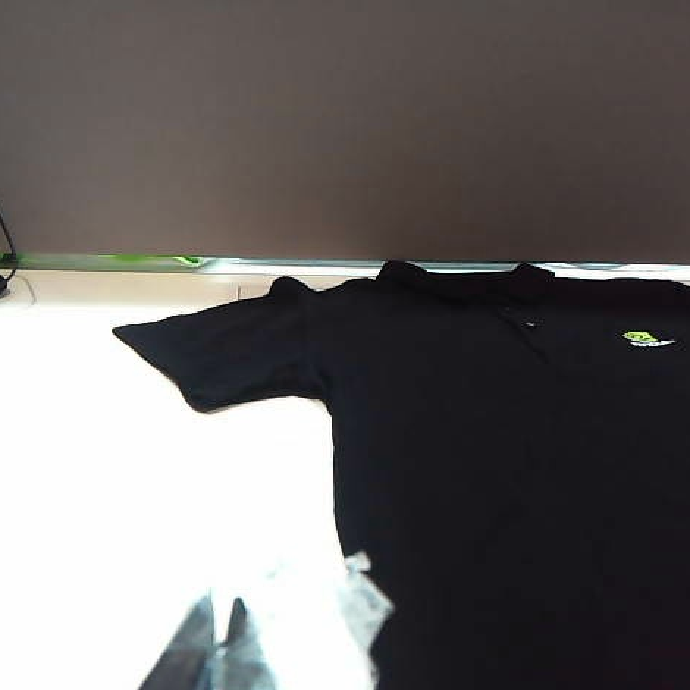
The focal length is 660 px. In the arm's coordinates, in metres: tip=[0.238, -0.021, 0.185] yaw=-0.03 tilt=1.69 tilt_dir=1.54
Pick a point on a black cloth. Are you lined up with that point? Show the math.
Black cloth: at (540, 439)
Where the gripper would land, going straight down: below the image
Error right in the image ≈ 0.182 m
Error up in the image ≈ 0.323 m
Image right, in the arm's axes = (cos(yaw), sin(yaw)) = (cos(-0.03), sin(-0.03)) = (1.000, -0.030)
Image up, in the arm's axes = (-sin(yaw), cos(yaw)) = (0.030, 1.000)
Move = error right · image right + error up · image up = 0.182 · (1.000, -0.030) + 0.323 · (0.030, 1.000) = (0.192, 0.318) m
Target = tip + move = (0.238, -0.021) + (0.192, 0.318) = (0.430, 0.297) m
Length of the move = √(0.192² + 0.318²) = 0.371 m
Lined up (within 0.02 m)? 0.371 ≥ 0.02, so no
